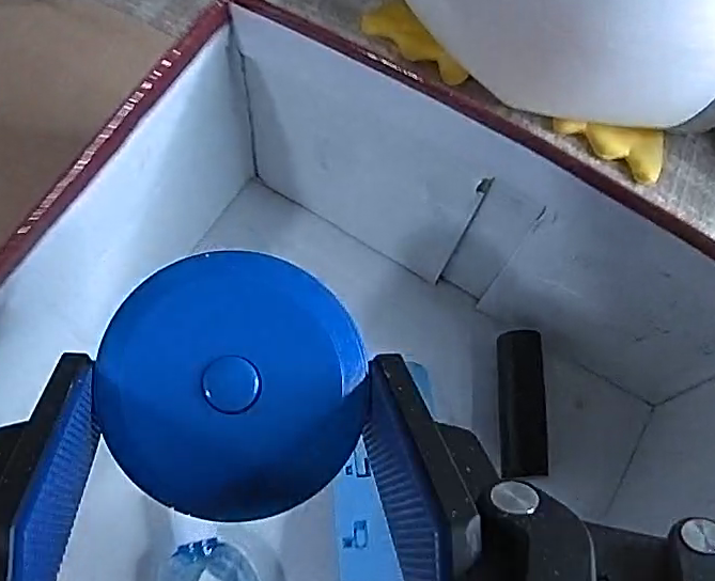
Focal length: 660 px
What depth would a depth sensor at the camera report for the point at 139,58?
a: 27.7 cm
b: 49.6 cm
c: 15.5 cm

a: 27.7 cm

From where the camera stands, is the point at 164,401 or the point at 522,213 closer?
a: the point at 164,401
b: the point at 522,213

a: the point at 164,401

Quick one: depth of the point at 471,441?
a: 5.4 cm
b: 9.8 cm

b: 9.8 cm

